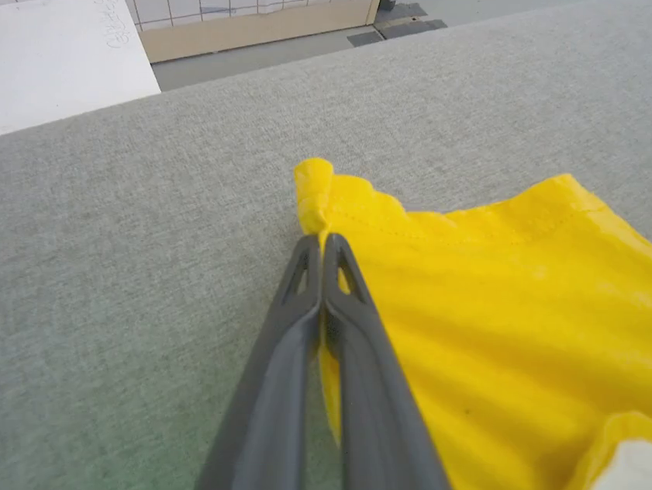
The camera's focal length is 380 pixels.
the white board near column 39, row 64 camera depth ... 41.5 cm
the point at column 434, row 108 vs the point at column 29, row 375 nearer ... the point at column 29, row 375
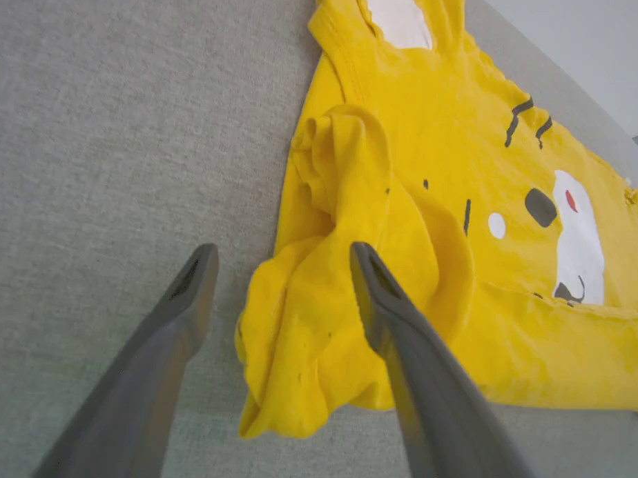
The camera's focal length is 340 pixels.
the point at column 155, row 132 camera depth ... 13.0 cm
the point at column 605, row 339 vs the garment near column 452, row 167 nearer ... the garment near column 452, row 167
